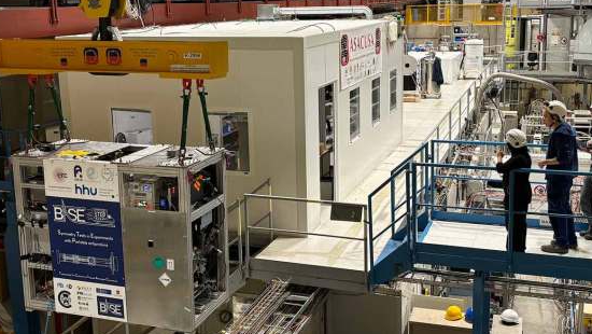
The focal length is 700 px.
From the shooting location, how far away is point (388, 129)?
46.8ft

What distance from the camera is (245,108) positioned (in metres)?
9.61

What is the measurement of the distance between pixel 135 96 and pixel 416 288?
579 cm

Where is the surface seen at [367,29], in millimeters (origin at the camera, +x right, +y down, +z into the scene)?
(1273, -2441, 12320)

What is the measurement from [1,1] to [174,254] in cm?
664

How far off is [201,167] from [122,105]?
3628 mm

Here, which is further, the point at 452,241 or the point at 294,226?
the point at 294,226

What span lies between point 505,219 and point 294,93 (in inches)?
125

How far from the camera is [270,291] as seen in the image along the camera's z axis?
922 cm

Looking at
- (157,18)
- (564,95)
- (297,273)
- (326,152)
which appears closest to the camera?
(297,273)

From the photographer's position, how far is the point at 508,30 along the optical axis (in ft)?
100.0

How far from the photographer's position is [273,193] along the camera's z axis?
975 centimetres

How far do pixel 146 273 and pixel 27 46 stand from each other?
8.61ft

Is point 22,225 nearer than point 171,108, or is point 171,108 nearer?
point 22,225

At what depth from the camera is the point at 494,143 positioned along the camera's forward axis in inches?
349

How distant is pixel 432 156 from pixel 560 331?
28.4 feet

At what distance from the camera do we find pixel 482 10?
33.5 metres

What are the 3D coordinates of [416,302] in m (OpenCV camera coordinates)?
(1.87, 2.10, 10.80)

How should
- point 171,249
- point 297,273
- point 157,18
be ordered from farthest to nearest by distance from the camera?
point 157,18 → point 297,273 → point 171,249

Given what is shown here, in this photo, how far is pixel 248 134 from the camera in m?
9.70

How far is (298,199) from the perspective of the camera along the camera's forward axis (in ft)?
28.4

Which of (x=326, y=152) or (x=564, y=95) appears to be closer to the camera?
(x=326, y=152)

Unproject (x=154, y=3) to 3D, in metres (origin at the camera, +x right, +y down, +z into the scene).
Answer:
(-2.71, -3.13, 13.39)
